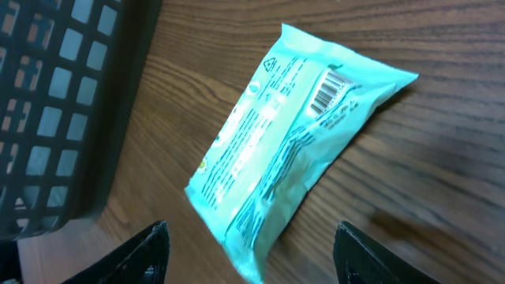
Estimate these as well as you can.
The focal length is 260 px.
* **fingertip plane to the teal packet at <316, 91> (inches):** 2
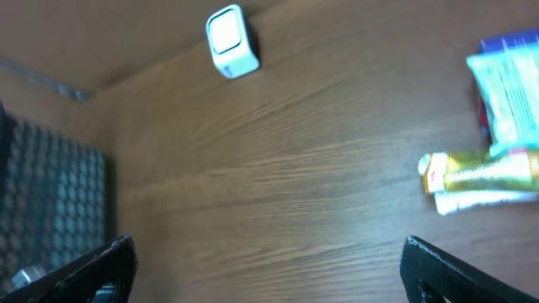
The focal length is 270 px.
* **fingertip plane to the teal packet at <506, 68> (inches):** 10
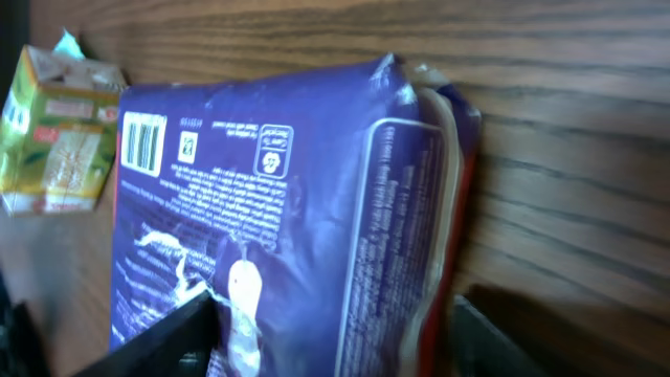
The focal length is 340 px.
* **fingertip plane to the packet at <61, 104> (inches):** 6
